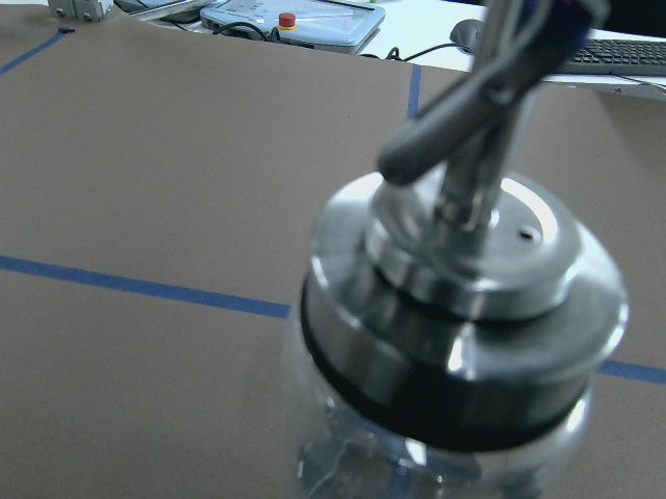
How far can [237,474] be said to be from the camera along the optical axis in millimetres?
209

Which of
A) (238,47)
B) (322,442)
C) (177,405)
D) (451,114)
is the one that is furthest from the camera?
(238,47)

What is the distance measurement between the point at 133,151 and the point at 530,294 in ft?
1.222

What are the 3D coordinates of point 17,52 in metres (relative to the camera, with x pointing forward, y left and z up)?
(0.494, 0.327, 0.202)

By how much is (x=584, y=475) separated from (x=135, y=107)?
0.432 m

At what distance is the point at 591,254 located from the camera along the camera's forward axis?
0.280ft

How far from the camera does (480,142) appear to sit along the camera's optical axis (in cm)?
7.1

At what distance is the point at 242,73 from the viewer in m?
0.508

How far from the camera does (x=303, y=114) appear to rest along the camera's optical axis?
0.454 m

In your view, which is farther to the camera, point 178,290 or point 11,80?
point 11,80

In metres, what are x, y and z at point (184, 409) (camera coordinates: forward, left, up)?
(0.229, 0.071, -0.077)

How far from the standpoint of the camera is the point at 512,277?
2.88 inches

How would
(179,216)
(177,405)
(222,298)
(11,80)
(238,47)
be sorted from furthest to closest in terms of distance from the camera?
(238,47)
(11,80)
(179,216)
(222,298)
(177,405)

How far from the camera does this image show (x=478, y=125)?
67 mm

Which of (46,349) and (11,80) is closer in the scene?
(46,349)

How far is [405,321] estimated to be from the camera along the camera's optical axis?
7.5 cm

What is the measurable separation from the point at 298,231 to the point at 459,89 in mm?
267

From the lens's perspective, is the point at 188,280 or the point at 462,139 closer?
the point at 462,139

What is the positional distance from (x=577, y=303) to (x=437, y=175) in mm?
31

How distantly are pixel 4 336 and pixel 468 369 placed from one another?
263 millimetres

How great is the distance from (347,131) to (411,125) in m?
0.378

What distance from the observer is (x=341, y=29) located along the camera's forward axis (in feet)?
2.725

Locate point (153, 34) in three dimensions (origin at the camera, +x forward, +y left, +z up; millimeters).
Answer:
(559, 210, 248)
